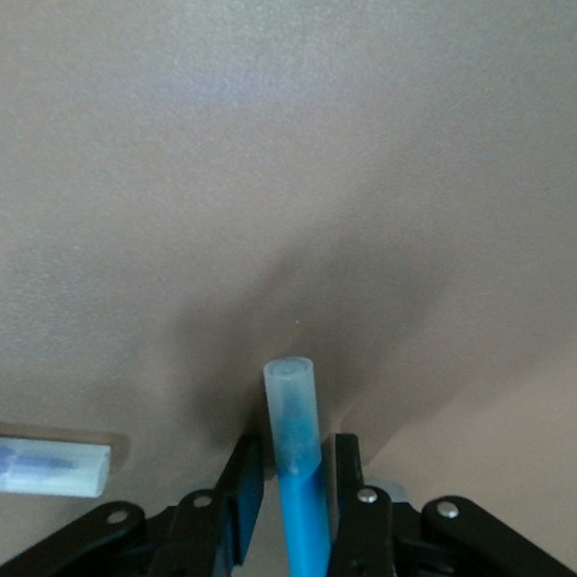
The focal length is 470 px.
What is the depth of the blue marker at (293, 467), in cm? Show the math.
Physical span ≈ 1.3 cm
Edges: (278, 469), (321, 465)
Span in pixels = √((321 − 278)² + (469 − 465)²) = 43 px
Depth = focal length × physical span / span in pixels = 470 × 1.3 / 43 = 14.2 cm
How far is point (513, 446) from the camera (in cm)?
16.9
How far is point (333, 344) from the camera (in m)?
0.15
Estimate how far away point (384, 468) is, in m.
0.16
